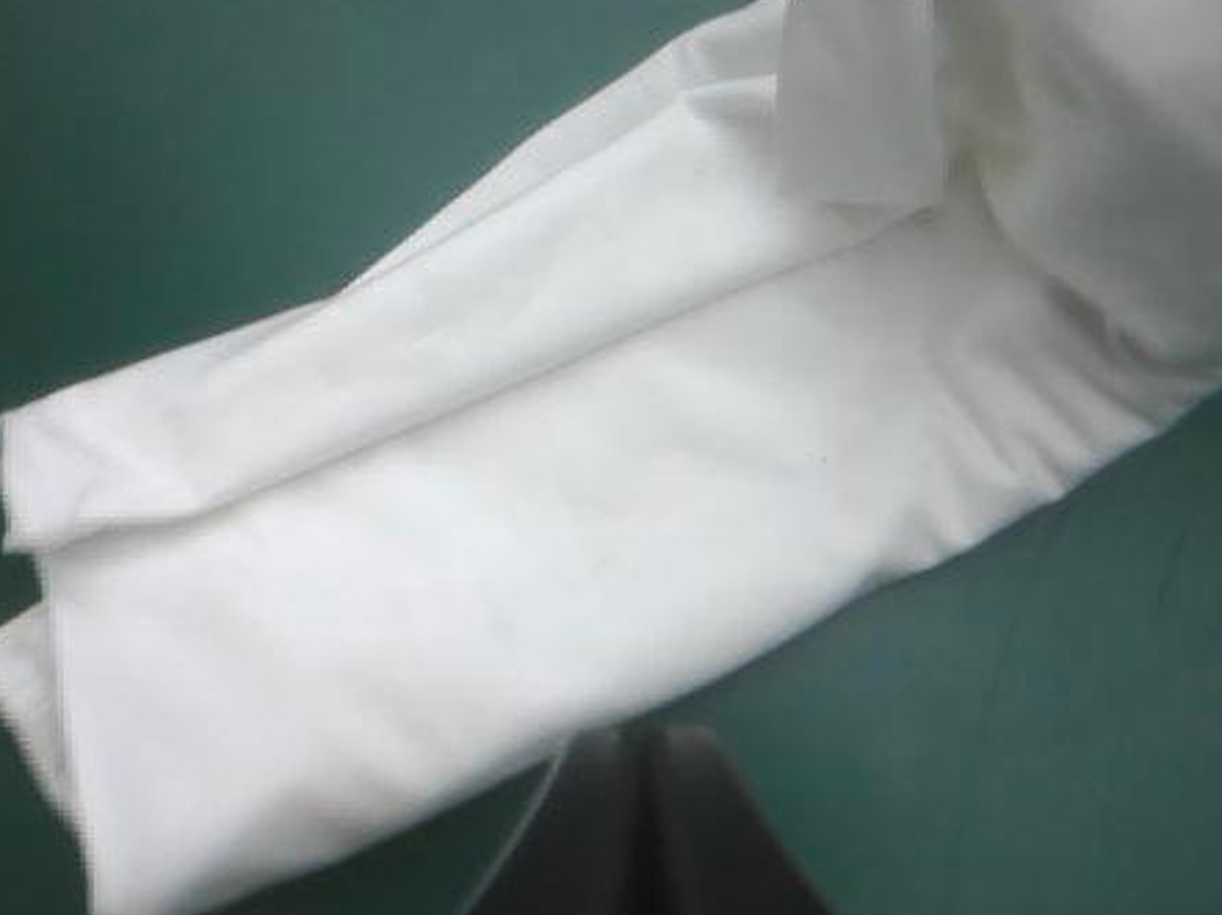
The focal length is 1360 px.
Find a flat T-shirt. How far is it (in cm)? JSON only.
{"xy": [515, 568], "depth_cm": 34.0}
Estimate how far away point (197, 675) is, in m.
0.326
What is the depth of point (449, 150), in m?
0.372
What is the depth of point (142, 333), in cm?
36.8
